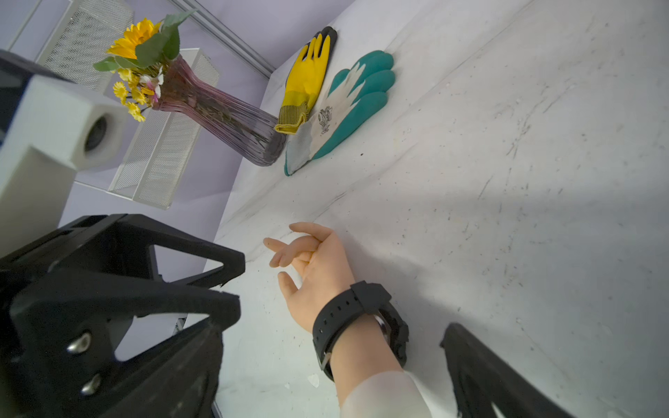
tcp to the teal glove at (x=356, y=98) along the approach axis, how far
Estimated 0.278 metres.
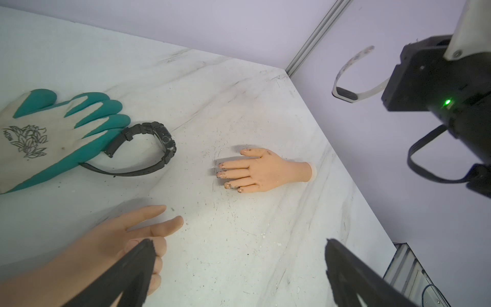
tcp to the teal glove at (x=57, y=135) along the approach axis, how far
Estimated 0.152 metres.
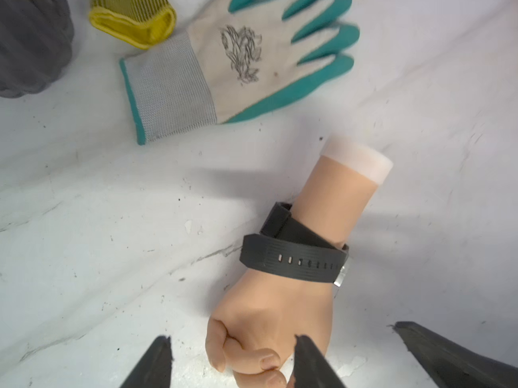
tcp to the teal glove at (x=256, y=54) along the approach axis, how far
Estimated 0.204 metres.
